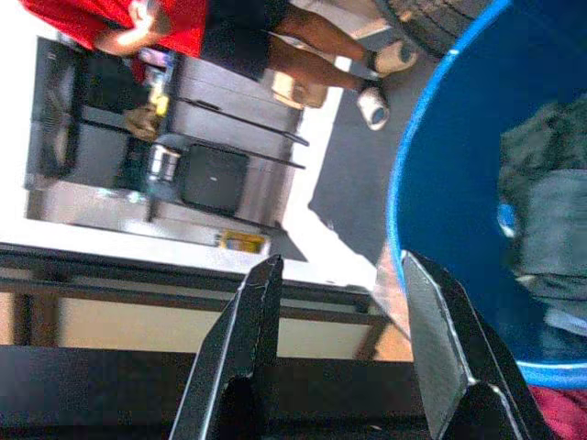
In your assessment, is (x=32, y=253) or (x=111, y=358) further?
(x=32, y=253)

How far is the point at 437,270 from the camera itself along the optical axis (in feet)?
0.303

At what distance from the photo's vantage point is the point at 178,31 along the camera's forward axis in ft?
3.759

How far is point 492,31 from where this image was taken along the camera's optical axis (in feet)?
1.117

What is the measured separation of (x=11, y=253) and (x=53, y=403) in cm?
83.0

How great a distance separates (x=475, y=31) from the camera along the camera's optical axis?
34.4 cm

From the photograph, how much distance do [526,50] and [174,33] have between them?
107.6 centimetres

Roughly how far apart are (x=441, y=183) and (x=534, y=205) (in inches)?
3.54

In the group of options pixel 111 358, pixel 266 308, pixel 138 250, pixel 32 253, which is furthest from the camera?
pixel 138 250

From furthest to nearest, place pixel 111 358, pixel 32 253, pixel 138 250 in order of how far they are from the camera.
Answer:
pixel 138 250 → pixel 32 253 → pixel 111 358

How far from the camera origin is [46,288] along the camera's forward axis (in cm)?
88.9

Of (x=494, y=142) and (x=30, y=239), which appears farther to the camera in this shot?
(x=30, y=239)

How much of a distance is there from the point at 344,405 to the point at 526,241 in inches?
9.49

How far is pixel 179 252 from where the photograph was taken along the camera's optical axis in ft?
3.952

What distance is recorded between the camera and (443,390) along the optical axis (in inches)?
2.96

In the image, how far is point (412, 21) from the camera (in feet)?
1.379

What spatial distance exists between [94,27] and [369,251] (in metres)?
1.080

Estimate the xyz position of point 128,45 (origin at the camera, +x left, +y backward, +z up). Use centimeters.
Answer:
(49.3, -108.6, 50.5)

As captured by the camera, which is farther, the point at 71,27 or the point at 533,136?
the point at 71,27

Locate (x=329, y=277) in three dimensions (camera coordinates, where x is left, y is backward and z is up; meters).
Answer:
(-0.107, -1.305, -0.201)

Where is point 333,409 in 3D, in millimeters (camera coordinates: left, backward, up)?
(-34, -373, -189)

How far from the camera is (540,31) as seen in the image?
334 mm

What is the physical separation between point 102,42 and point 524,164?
1143mm
